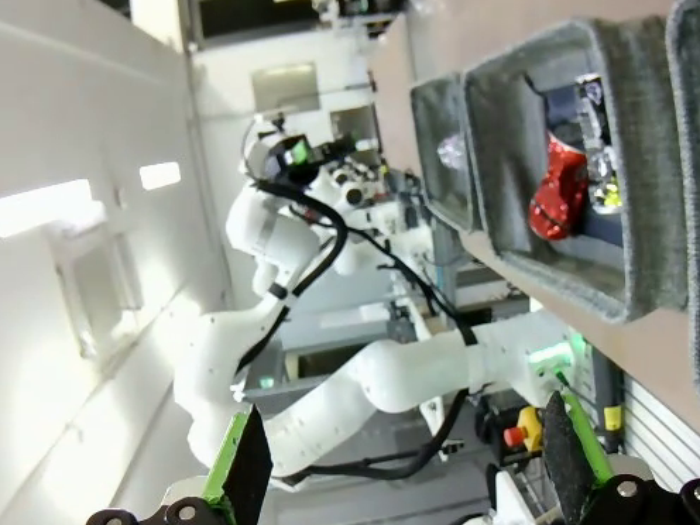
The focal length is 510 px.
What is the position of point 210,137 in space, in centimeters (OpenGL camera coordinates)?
(-150.7, 135.1, -535.5)

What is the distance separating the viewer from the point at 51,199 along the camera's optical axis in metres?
2.405

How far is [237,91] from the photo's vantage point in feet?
17.458

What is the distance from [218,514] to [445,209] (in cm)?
77.2

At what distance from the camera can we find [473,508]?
3401mm

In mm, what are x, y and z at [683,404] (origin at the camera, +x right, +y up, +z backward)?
(278, -117, -357)

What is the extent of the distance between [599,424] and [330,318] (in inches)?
128.93

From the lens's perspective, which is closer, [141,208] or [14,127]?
[14,127]

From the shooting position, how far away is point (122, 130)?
11.416 feet

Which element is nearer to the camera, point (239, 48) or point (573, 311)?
point (573, 311)

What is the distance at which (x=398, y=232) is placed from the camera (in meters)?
2.264

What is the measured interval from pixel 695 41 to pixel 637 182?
118 millimetres

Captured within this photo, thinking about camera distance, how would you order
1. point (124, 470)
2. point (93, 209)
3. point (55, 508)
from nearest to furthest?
point (55, 508) → point (124, 470) → point (93, 209)

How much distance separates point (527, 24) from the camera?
0.540 m

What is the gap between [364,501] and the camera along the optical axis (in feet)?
12.061

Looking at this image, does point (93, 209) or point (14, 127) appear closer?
point (14, 127)

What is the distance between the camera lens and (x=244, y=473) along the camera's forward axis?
0.122m

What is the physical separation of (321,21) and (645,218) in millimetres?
5608

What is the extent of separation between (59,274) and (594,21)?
266.4 centimetres

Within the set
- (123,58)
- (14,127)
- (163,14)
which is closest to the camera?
(14,127)

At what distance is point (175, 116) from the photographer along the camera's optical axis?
15.606 ft

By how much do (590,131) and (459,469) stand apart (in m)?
3.822

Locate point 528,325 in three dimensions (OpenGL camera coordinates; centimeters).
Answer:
(32.9, -11.5, -91.1)
